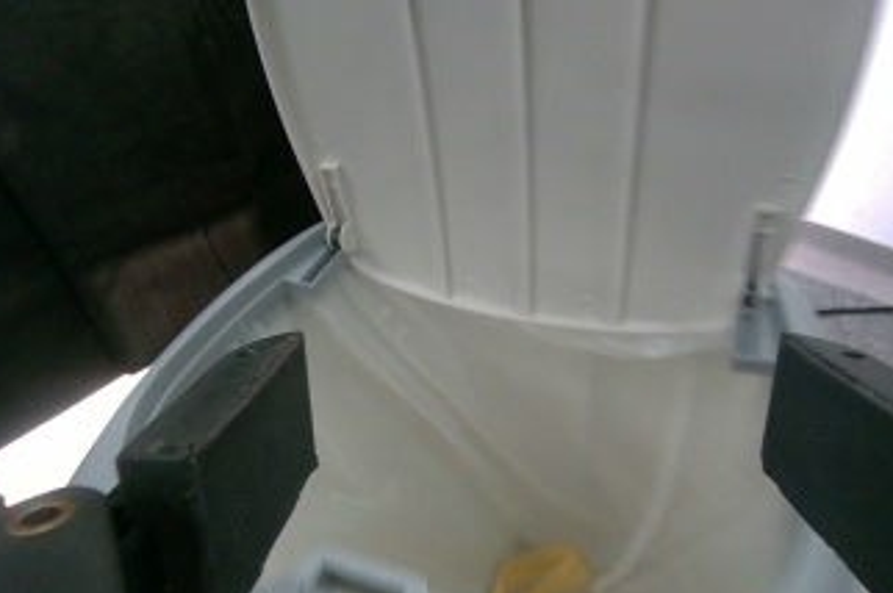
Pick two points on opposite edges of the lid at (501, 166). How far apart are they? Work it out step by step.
Physical span ≈ 16.2 cm
Edges: (303, 166), (822, 166)
Span in the image = 822 - 303 = 519 px
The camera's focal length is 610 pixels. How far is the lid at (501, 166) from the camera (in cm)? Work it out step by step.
Distance = focal length · physical span / span in the image = 610 · 16.2 / 519 = 19.0 cm
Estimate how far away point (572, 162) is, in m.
0.179
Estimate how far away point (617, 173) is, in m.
0.177
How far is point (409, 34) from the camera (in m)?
0.171
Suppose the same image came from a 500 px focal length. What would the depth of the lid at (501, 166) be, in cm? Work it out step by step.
Distance = focal length · physical span / span in the image = 500 · 16.2 / 519 = 15.6 cm
